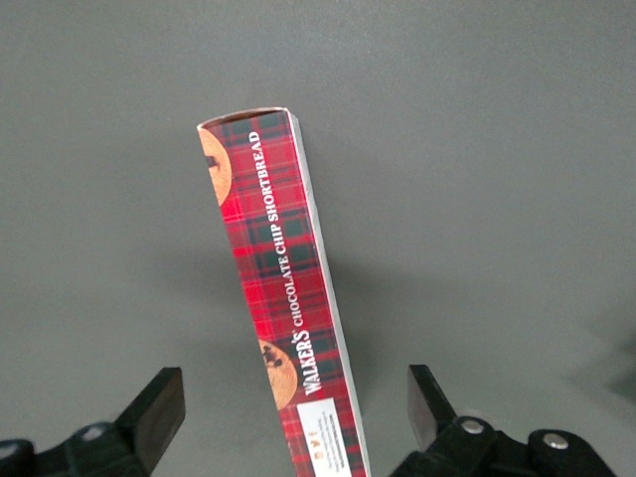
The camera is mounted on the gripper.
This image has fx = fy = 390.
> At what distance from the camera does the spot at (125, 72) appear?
0.243 meters
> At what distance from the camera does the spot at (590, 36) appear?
0.234 meters
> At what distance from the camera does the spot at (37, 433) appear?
0.317 meters
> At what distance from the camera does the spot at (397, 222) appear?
0.270 meters
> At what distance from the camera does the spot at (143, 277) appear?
0.282 meters
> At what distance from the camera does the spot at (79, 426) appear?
0.317 meters
